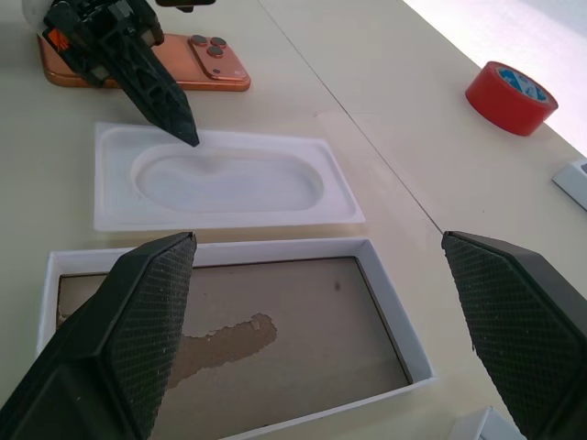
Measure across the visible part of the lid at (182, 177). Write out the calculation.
Actual size ≈ 18.2 cm
Edge pixels: (95, 177), (343, 177)
Apparent size = 343 − 95 = 248 px
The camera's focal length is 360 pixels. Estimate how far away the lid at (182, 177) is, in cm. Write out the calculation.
Distance from the camera = focal length × actual size ÷ apparent size = 360 × 18.2 ÷ 248 = 26.4 cm
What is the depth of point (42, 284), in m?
0.173
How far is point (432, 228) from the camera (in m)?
0.310
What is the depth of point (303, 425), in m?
0.171
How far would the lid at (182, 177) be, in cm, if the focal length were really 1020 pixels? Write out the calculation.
Distance from the camera = focal length × actual size ÷ apparent size = 1020 × 18.2 ÷ 248 = 74.9 cm
